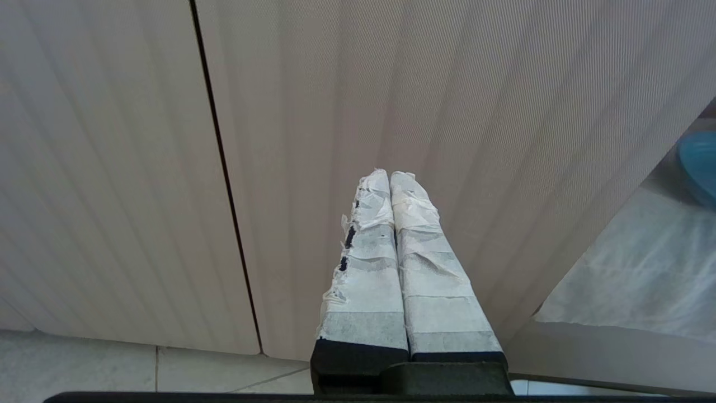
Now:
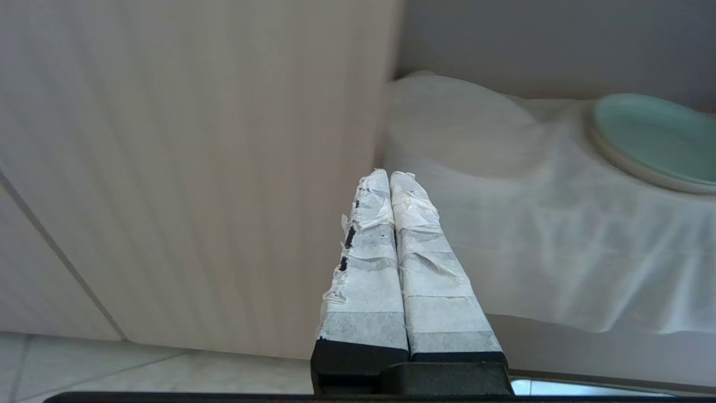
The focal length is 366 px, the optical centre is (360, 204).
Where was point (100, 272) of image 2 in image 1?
[277, 291]
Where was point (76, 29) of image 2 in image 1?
[403, 65]
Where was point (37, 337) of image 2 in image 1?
[165, 349]
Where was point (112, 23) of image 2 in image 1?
[444, 60]
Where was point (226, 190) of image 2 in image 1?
[464, 216]
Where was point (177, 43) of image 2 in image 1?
[501, 80]
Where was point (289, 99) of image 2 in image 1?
[584, 134]
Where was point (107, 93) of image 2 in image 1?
[397, 124]
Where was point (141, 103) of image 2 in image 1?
[426, 135]
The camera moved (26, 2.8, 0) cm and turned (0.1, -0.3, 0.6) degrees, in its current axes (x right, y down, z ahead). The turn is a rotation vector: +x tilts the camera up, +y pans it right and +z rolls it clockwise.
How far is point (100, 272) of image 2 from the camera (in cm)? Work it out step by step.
Match in image 1: (277, 291)
Lens distortion: small
With the camera's turn undone = (277, 291) rotated by (-0.1, 0.3, -0.6) degrees = (280, 292)
Disparity in x = 280 − 100 = 180 px
Pixels from centre = 280 − 360 = -80 px
Depth = (focal length × move right − pixels from centre × move ahead) ÷ disparity = (366 × 26 − (-80) × 0) ÷ 180 = (9516 − 0) ÷ 180 = 9516 ÷ 180 = 52.9 cm
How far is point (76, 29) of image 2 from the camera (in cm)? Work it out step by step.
Match in image 1: (403, 65)
Lens distortion: small
With the camera's turn undone = (403, 65) rotated by (-0.1, 0.3, -0.6) degrees = (403, 65)
Disparity in x = 403 − 76 = 327 px
Pixels from centre = 403 − 360 = 43 px
Depth = (focal length × move right − pixels from centre × move ahead) ÷ disparity = (366 × 26 − 43 × 0) ÷ 327 = (9516 − 0) ÷ 327 = 9516 ÷ 327 = 29.1 cm
